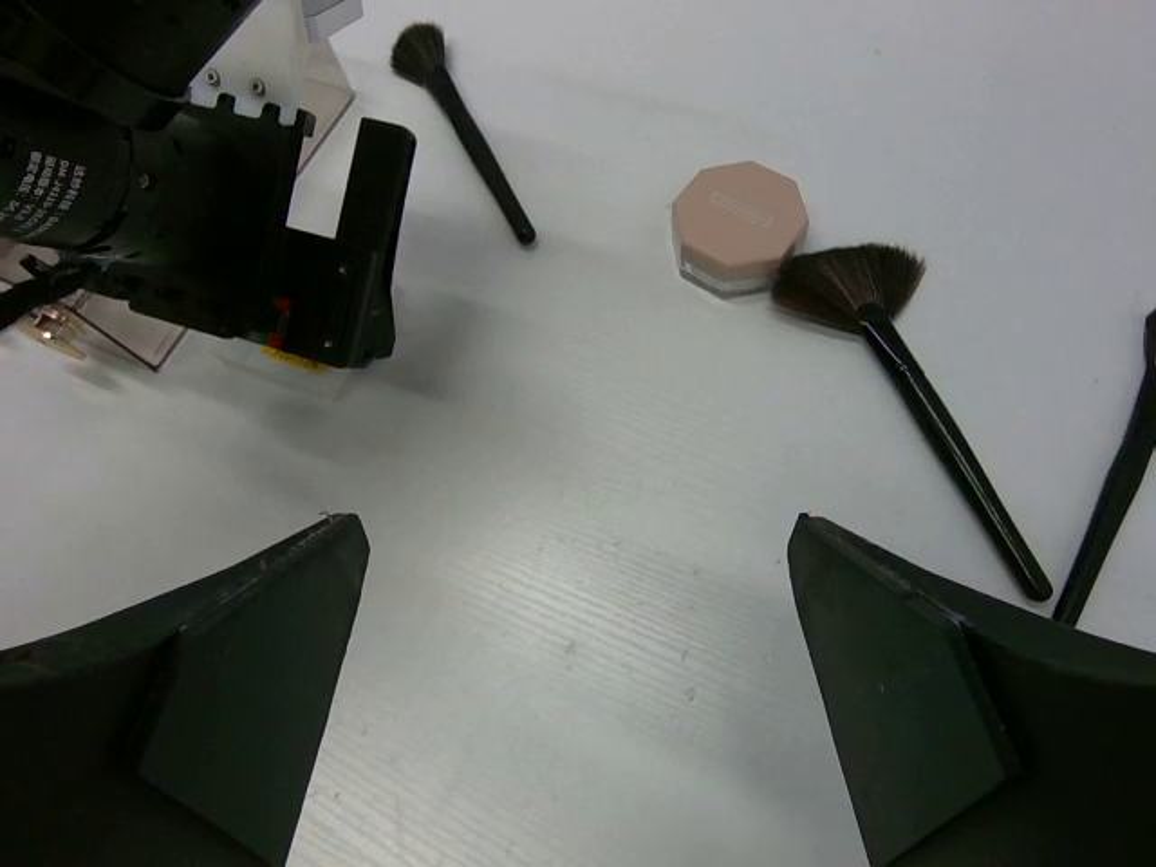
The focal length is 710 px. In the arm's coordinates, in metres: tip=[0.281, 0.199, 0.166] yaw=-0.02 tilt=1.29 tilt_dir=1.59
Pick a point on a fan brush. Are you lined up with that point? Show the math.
Fan brush: pixel (922, 398)
Spot straight below the gripper: (623, 644)
Gap right in the picture ≈ 0.138 m
Gap up in the picture ≈ 0.103 m
Picture right, in the arm's axes = (cos(yaw), sin(yaw)) = (cos(-0.02), sin(-0.02)) = (1.000, -0.020)
Picture up, in the arm's axes = (-sin(yaw), cos(yaw)) = (0.020, 1.000)
Move = gap right * picture right + gap up * picture up = 0.138 * (1.000, -0.020) + 0.103 * (0.020, 1.000) = (0.140, 0.100) m
Goal = tip + move = (0.281, 0.199) + (0.140, 0.100) = (0.421, 0.299) m
Distance to move = sqrt(0.140^2 + 0.100^2) = 0.172 m
Lined up (within 0.02 m)? 0.172 >= 0.02, so no
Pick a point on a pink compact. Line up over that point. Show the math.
Pink compact: pixel (741, 221)
Spot straight below the gripper: (623, 644)
Gap right in the picture ≈ 0.065 m
Gap up in the picture ≈ 0.195 m
Picture right, in the arm's axes = (cos(yaw), sin(yaw)) = (cos(-0.02), sin(-0.02)) = (1.000, -0.020)
Picture up, in the arm's axes = (-sin(yaw), cos(yaw)) = (0.020, 1.000)
Move = gap right * picture right + gap up * picture up = 0.065 * (1.000, -0.020) + 0.195 * (0.020, 1.000) = (0.069, 0.194) m
Goal = tip + move = (0.281, 0.199) + (0.069, 0.194) = (0.350, 0.393) m
Distance to move = sqrt(0.069^2 + 0.194^2) = 0.206 m
Lined up already (within 0.02 m)? 0.206 >= 0.02, so no
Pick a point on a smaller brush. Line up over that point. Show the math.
Smaller brush: pixel (474, 139)
Spot straight below the gripper: (623, 644)
Gap right in the picture ≈ -0.080 m
Gap up in the picture ≈ 0.284 m
Picture right, in the arm's axes = (cos(yaw), sin(yaw)) = (cos(-0.02), sin(-0.02)) = (1.000, -0.020)
Picture up, in the arm's axes = (-sin(yaw), cos(yaw)) = (0.020, 1.000)
Move = gap right * picture right + gap up * picture up = -0.080 * (1.000, -0.020) + 0.284 * (0.020, 1.000) = (-0.074, 0.286) m
Goal = tip + move = (0.281, 0.199) + (-0.074, 0.286) = (0.207, 0.485) m
Distance to move = sqrt((-0.074)^2 + 0.286^2) = 0.295 m
Lined up already (within 0.02 m)? 0.295 >= 0.02, so no
